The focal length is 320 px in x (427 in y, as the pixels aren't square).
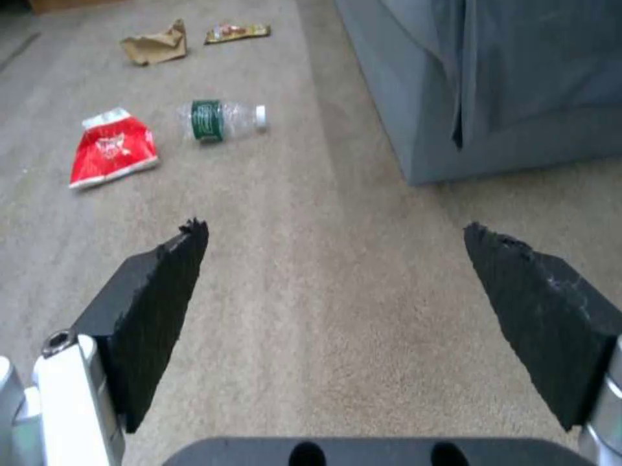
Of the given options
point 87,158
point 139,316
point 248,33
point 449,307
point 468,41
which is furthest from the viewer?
point 248,33

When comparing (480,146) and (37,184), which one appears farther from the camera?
(37,184)

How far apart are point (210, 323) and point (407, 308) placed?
263 millimetres

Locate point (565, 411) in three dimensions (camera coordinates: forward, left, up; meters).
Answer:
(0.082, -0.066, -0.035)

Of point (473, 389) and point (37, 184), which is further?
point (37, 184)

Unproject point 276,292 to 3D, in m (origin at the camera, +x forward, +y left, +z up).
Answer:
(0.445, 0.049, -0.061)

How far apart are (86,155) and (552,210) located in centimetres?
82.7

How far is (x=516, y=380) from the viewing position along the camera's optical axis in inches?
13.81

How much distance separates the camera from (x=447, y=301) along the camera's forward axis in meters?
0.412

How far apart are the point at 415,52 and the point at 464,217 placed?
0.201 metres

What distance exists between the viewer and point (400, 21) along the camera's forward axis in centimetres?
44.0

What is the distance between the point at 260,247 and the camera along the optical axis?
0.495 meters

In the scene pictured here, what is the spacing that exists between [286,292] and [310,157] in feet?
0.797

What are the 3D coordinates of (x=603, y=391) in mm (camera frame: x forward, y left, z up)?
(73, -68, -27)

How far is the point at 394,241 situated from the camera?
477 mm

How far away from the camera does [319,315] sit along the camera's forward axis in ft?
1.372

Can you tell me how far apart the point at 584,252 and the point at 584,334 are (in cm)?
47.8

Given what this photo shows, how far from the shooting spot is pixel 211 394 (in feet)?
1.218

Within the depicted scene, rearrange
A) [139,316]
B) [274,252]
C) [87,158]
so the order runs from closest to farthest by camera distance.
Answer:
[139,316] < [274,252] < [87,158]

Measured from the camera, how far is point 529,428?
1.062 ft

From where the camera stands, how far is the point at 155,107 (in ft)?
2.569

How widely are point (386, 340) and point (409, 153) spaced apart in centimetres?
24.3

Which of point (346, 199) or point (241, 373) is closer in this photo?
point (241, 373)
